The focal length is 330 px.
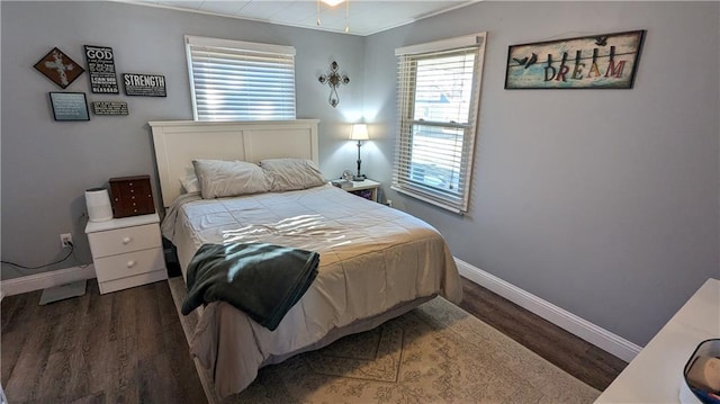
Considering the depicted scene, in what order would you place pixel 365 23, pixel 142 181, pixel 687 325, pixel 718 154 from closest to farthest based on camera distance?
1. pixel 687 325
2. pixel 718 154
3. pixel 142 181
4. pixel 365 23

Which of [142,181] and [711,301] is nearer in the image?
[711,301]

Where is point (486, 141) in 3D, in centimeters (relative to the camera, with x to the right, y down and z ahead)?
(100, -48, 260)

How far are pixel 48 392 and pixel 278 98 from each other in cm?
280

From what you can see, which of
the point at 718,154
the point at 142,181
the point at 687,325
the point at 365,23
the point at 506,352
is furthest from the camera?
the point at 365,23

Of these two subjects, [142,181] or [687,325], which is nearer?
[687,325]

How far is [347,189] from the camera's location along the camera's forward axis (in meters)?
3.50

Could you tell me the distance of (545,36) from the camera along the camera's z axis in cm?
211

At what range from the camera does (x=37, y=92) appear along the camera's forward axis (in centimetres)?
240

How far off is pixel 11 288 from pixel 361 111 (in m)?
3.54

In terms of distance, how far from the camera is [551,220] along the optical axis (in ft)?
7.36

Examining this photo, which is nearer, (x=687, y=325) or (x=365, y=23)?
(x=687, y=325)

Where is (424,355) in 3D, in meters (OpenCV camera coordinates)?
(0.39, 0.92, 1.98)

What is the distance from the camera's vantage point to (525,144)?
2328mm

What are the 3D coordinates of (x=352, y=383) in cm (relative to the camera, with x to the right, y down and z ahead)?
(-4, 98, 177)

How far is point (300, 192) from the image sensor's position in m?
3.07

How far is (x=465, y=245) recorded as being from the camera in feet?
9.62

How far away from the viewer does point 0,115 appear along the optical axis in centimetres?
232

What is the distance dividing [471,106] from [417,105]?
2.23ft

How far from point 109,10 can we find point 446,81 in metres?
2.73

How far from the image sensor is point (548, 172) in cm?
222

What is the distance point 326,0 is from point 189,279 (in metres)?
1.70

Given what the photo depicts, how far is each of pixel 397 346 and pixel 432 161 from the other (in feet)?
5.72
